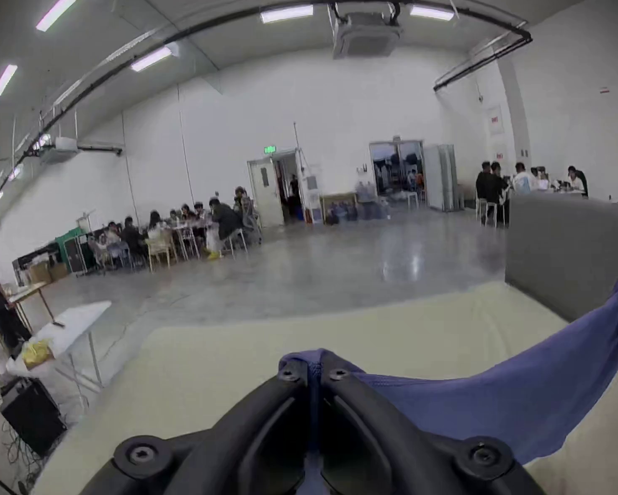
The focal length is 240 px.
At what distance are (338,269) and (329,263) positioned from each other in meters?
0.267

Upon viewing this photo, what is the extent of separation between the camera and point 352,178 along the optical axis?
6.427 m

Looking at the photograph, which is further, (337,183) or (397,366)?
(337,183)

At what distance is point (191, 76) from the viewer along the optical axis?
18.070 feet

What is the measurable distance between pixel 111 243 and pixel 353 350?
20.402 ft

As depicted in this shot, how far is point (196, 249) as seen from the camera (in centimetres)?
485.0

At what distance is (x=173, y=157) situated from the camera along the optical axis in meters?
6.259

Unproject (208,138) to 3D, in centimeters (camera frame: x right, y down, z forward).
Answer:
(-293.8, -322.6, 615.8)

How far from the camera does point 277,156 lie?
6.334 m

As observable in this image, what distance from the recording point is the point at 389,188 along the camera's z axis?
22.002ft

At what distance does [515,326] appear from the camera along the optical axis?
672 mm

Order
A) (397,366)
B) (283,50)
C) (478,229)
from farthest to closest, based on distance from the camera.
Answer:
(283,50)
(478,229)
(397,366)

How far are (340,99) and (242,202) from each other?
4.103m

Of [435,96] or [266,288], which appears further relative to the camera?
[435,96]

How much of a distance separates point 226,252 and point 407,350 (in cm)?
446.8

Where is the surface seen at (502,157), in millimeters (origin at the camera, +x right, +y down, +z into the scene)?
(5838, -2776, 5319)

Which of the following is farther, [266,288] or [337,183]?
[337,183]

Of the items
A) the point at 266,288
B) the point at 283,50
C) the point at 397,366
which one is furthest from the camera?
the point at 283,50

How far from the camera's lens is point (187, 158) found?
6.294 m

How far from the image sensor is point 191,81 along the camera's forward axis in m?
5.644

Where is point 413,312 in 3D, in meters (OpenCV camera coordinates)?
(0.460, 0.285, 0.964)

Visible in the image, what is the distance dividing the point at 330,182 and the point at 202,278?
4406mm

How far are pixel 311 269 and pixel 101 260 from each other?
19.036ft
